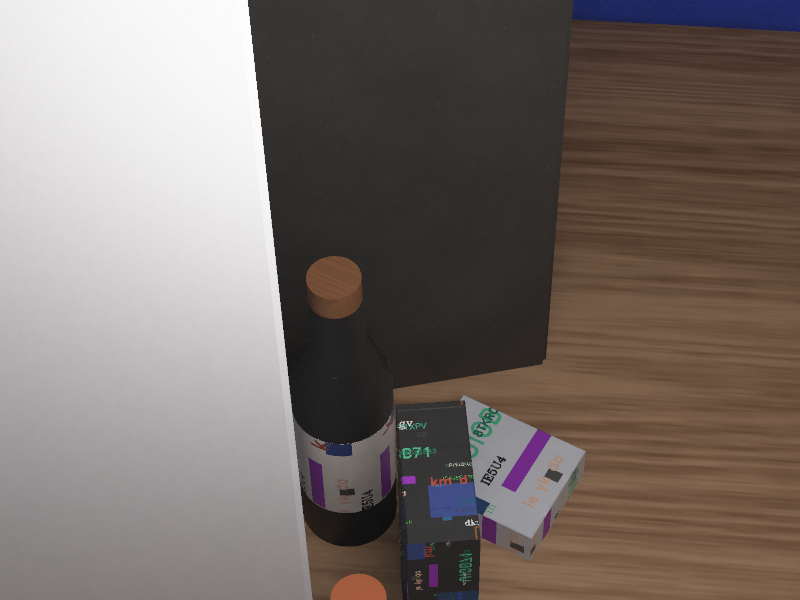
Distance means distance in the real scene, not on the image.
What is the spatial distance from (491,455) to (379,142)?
0.765ft

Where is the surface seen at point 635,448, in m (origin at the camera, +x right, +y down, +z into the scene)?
(0.153, 0.096, 1.199)

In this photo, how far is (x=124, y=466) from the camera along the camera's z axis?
0.752m

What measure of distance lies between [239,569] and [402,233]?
0.327 m

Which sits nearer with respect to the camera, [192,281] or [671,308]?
[192,281]

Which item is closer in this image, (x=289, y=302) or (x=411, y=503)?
(x=411, y=503)

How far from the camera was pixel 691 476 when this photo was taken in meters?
1.185

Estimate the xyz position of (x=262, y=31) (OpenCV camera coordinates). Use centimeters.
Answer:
(-7.2, -14.0, 96.1)

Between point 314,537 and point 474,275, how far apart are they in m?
0.193

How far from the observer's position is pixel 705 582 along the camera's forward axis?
1.137 m

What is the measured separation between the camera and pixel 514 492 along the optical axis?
45.14 inches

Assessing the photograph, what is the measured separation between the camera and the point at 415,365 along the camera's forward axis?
3.989ft

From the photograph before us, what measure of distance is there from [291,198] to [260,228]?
0.409 m

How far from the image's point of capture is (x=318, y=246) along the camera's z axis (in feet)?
3.620

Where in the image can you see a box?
(437,503)

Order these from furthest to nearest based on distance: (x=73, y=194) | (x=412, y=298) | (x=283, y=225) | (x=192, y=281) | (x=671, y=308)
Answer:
(x=671, y=308), (x=412, y=298), (x=283, y=225), (x=192, y=281), (x=73, y=194)

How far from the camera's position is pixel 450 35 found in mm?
989

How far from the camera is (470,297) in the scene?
1.170 metres
